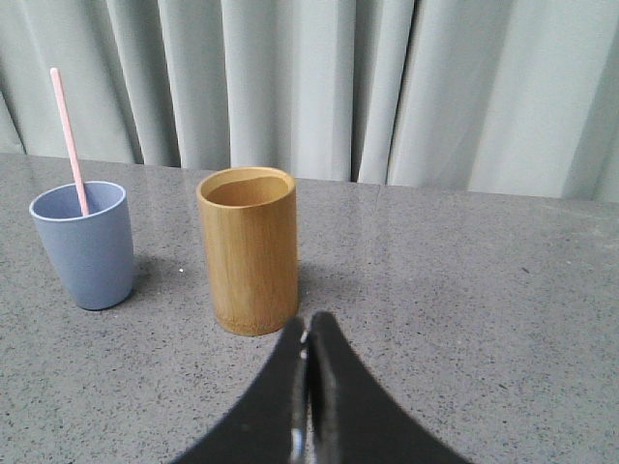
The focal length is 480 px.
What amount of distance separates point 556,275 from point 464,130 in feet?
0.842

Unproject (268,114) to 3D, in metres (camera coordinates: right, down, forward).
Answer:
(-0.057, -0.159, 0.711)

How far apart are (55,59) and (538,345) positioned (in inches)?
28.45

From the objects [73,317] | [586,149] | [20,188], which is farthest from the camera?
[20,188]

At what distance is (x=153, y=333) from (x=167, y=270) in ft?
0.324

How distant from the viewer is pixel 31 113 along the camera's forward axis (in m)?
0.778

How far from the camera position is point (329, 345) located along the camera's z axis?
9.5 cm

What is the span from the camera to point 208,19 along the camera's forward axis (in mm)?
676

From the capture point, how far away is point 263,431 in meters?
0.068

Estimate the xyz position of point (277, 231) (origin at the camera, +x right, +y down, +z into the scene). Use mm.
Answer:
(-23, 8, 375)

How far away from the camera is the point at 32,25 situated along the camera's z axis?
0.686m

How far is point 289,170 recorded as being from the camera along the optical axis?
752mm

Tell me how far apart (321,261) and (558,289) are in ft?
0.785

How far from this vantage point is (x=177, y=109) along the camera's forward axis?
0.721 meters

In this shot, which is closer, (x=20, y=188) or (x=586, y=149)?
(x=586, y=149)

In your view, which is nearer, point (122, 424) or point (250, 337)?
point (122, 424)

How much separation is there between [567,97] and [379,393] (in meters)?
0.633

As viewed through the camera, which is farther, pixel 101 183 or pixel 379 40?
pixel 379 40

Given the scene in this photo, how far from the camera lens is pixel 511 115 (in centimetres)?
64.4

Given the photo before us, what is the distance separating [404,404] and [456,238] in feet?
0.855

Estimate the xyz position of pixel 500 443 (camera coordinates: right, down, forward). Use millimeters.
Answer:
(132, 152, 328)

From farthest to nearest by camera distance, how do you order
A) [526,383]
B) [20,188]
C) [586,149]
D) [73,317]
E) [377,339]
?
1. [20,188]
2. [586,149]
3. [73,317]
4. [377,339]
5. [526,383]

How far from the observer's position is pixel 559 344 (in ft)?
1.342
